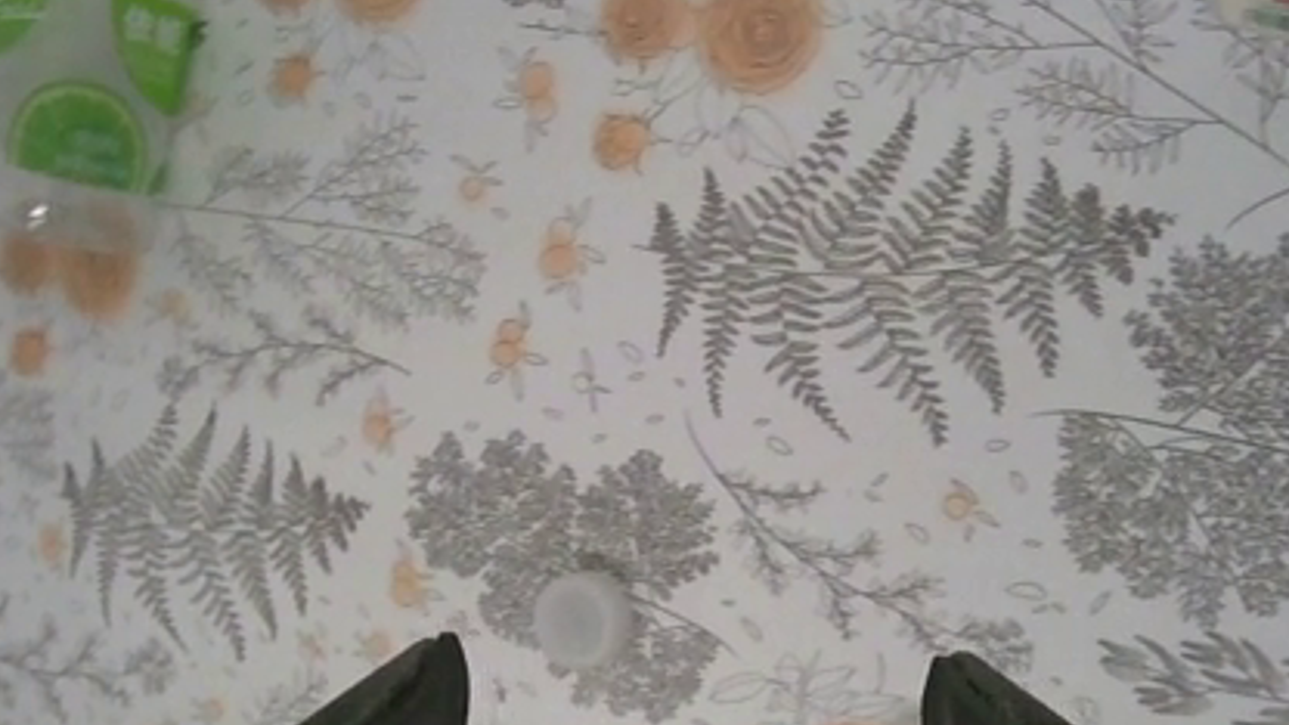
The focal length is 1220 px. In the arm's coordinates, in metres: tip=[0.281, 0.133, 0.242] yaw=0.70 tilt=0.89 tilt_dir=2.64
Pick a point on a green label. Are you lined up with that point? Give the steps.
Green label: pixel (153, 23)
Going straight down, the gripper lands at: (1018, 539)
Error right in the image ≈ -0.304 m
Error up in the image ≈ 0.178 m
Image right, in the arm's axes = (cos(yaw), sin(yaw)) = (cos(0.70), sin(0.70)) = (0.765, 0.644)
Image up, in the arm's axes = (-sin(yaw), cos(yaw)) = (-0.644, 0.765)
Move = error right × image right + error up × image up = -0.304 × (0.765, 0.644) + 0.178 × (-0.644, 0.765) = (-0.347, -0.060) m
Target = tip + move = (0.281, 0.133) + (-0.347, -0.060) = (-0.066, 0.073) m
Length of the move = √((-0.347)² + (-0.060)²) = 0.352 m
Lined up (within 0.02 m)? 0.352 ≥ 0.02, so no
